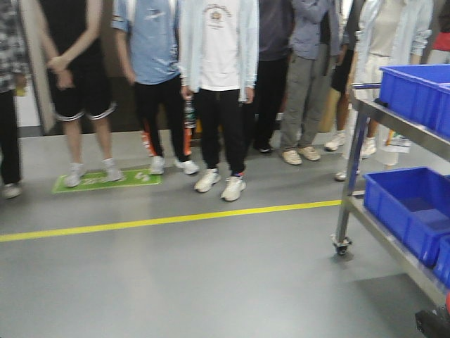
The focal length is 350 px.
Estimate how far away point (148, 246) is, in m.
2.063
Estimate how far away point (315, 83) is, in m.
2.733
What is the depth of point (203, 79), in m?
2.196
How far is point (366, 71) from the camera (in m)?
2.348
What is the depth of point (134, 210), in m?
2.324
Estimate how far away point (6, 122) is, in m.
2.320
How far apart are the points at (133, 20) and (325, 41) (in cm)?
139.6
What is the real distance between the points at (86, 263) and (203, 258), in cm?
64.4
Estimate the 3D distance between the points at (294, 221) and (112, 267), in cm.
113.0
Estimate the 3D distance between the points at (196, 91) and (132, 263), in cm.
111.5
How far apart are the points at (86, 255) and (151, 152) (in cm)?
108.2
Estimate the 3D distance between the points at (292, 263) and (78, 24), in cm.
200.2
